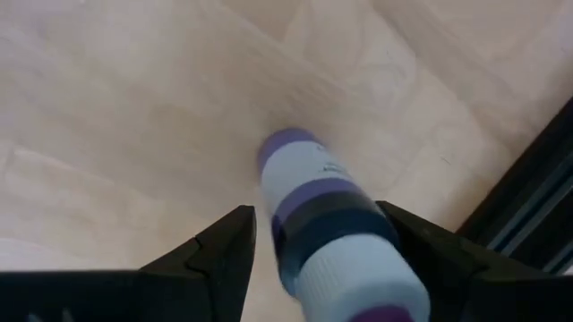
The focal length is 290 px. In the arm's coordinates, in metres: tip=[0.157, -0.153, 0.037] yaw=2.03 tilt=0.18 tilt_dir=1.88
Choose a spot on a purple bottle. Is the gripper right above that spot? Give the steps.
Purple bottle: pixel (327, 219)
Where the gripper would land: (294, 168)
Error right in the picture ≈ -0.005 m (measured in the arm's xy plane; from this camera angle, the point appears right of the landing spot)
Error up in the picture ≈ 0.016 m (measured in the arm's xy plane; from this camera angle, the point appears below the landing spot)
Picture right, in the arm's axes = (cos(yaw), sin(yaw)) = (cos(2.03), sin(2.03)) = (-0.443, 0.896)
Picture up, in the arm's axes = (-sin(yaw), cos(yaw)) = (-0.896, -0.443)
Move = error right · picture right + error up · picture up = -0.005 · (-0.443, 0.896) + 0.016 · (-0.896, -0.443) = (-0.012, -0.012) m
Target = tip + move = (0.157, -0.153) + (-0.012, -0.012) = (0.145, -0.165) m
Length of the move = √((-0.012)² + (-0.012)²) = 0.017 m
Lined up (within 0.02 m)? 0.017 < 0.02, so yes
